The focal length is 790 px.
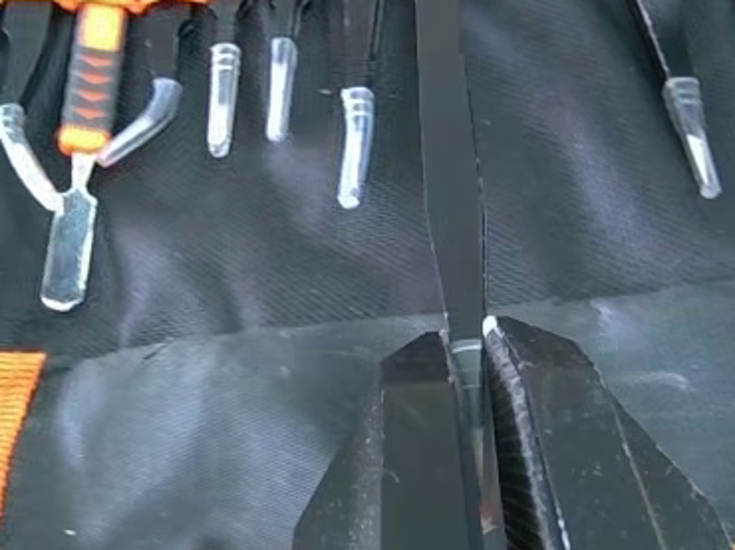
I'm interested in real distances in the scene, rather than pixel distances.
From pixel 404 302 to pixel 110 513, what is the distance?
2.25 inches

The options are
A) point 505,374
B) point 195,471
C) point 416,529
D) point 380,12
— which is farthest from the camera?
point 380,12

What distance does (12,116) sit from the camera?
15.6 centimetres

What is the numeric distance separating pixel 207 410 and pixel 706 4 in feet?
0.401

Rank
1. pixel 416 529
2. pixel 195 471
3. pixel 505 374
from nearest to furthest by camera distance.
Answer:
1. pixel 416 529
2. pixel 505 374
3. pixel 195 471

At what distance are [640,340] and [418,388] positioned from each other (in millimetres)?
59

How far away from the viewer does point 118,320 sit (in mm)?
140

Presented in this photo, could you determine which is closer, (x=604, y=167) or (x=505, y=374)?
(x=505, y=374)

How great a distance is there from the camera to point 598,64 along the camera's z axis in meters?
0.147

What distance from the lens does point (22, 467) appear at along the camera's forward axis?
0.126m

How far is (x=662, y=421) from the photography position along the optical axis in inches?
4.56

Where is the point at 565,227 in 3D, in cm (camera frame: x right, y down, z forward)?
(3.5, -0.8, 13.6)

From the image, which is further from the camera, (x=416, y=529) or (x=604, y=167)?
(x=604, y=167)

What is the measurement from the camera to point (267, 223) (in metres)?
0.145

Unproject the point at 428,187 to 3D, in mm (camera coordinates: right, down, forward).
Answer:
(9, -12, 110)

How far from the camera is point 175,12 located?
0.172 m

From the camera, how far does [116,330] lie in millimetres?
139

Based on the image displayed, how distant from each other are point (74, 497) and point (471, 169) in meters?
0.079

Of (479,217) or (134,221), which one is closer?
(479,217)

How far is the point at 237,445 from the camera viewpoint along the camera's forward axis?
0.400 feet

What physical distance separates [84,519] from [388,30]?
0.107m

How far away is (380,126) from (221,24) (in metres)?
0.046

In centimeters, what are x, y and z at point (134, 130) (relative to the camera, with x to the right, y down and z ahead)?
(-4.7, -2.9, 15.9)
